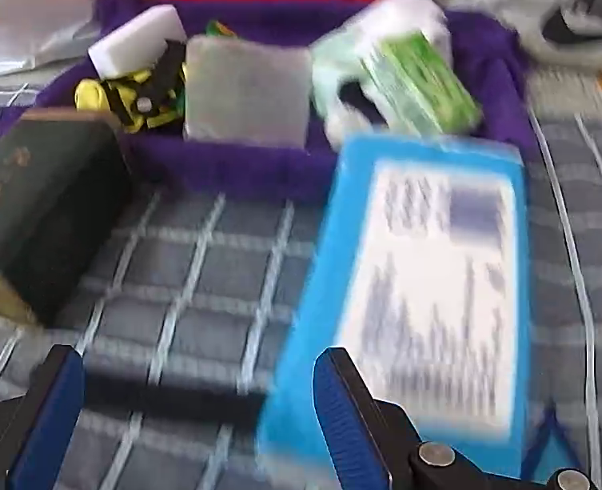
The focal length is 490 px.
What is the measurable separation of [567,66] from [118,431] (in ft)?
1.44

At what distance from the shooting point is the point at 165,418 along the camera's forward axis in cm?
21.0

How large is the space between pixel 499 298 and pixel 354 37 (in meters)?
0.23

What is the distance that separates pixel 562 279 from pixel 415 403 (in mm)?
144

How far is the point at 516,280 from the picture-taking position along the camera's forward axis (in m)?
0.18

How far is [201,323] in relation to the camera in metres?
0.24

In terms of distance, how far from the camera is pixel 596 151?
30.6 centimetres

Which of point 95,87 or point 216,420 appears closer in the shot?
point 216,420

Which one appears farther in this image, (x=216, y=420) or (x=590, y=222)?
(x=590, y=222)

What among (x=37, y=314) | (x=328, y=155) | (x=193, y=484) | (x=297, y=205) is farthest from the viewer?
(x=297, y=205)

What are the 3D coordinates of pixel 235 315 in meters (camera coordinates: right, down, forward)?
(-0.032, 0.036, 0.245)

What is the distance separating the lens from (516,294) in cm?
17.6

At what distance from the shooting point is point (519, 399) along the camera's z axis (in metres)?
0.15

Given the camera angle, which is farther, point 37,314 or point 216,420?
point 37,314

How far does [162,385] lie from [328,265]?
0.10 metres

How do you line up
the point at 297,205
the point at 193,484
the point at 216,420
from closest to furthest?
the point at 193,484 → the point at 216,420 → the point at 297,205

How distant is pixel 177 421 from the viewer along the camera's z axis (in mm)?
209

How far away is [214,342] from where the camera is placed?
9.29 inches

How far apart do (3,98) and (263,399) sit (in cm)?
40.1

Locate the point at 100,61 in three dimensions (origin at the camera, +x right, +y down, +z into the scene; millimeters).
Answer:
(-154, -146, 347)

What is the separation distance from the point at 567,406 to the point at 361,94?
0.23 meters

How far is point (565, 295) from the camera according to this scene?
0.24m

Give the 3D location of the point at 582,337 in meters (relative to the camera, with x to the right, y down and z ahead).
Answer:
(0.147, 0.047, 0.221)
